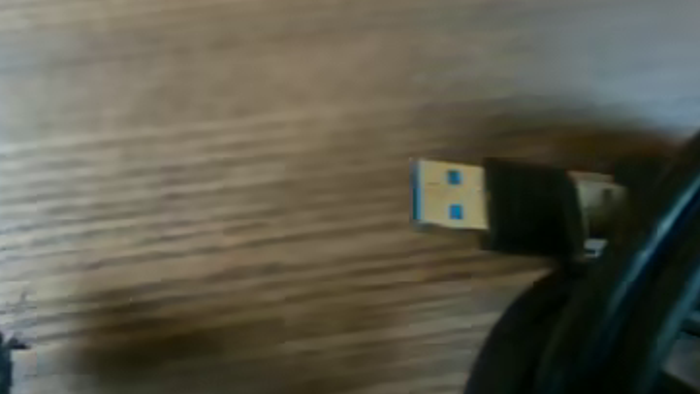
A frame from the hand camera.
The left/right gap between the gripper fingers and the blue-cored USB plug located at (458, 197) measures 1.3 in right.
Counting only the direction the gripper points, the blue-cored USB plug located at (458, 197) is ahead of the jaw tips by 1.3 in.
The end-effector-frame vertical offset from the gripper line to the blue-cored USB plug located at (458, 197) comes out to 0.3 in up.
